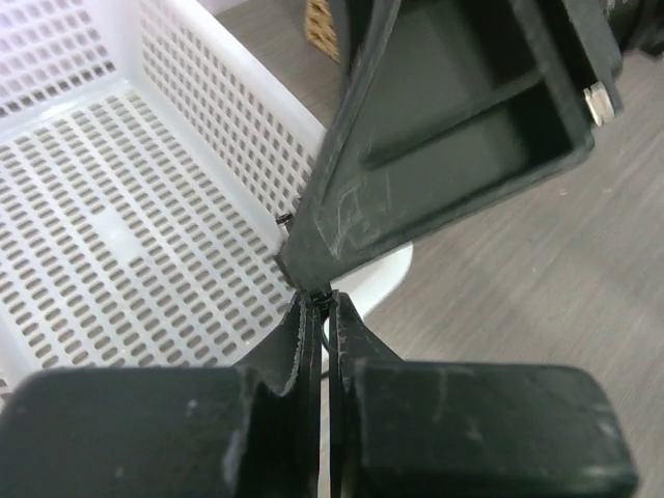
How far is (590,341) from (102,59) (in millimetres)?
473

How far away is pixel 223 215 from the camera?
12.87 inches

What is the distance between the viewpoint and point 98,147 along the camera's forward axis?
1.114ft

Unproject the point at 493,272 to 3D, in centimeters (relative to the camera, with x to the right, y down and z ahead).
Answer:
(13.4, 1.8, 34.1)

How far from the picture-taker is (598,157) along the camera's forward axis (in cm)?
41.3

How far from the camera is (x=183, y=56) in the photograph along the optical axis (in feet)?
0.995

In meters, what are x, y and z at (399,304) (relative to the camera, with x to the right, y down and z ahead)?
(0.052, 0.042, 0.318)

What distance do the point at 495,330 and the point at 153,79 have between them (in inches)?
13.93

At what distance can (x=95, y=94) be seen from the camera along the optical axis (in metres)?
0.360

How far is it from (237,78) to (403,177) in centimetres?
21.2

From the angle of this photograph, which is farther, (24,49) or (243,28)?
(243,28)

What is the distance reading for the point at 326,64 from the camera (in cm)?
42.2

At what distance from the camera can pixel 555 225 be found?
369 mm

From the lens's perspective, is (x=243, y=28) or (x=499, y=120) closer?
(x=499, y=120)

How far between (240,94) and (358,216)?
0.211 m

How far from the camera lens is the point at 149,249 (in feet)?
1.007

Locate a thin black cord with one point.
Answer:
(325, 338)

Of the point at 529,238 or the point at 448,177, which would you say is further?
the point at 529,238
